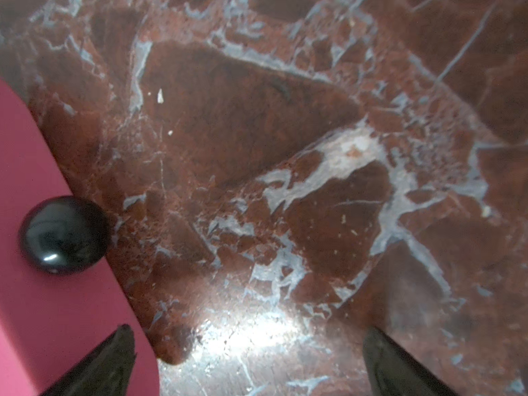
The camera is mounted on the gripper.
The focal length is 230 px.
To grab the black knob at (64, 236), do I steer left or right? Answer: left
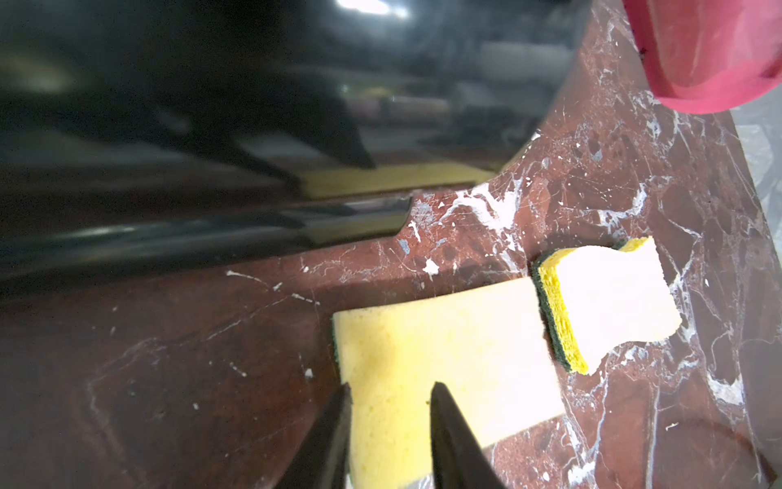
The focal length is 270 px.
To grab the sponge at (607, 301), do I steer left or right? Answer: right
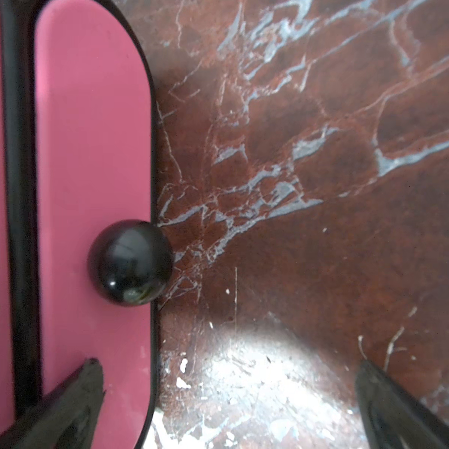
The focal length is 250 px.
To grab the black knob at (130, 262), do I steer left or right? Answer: left
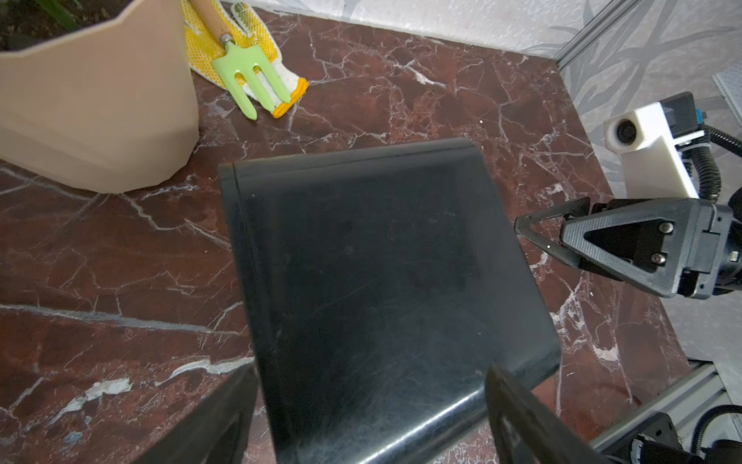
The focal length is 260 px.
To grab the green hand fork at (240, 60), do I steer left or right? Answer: left
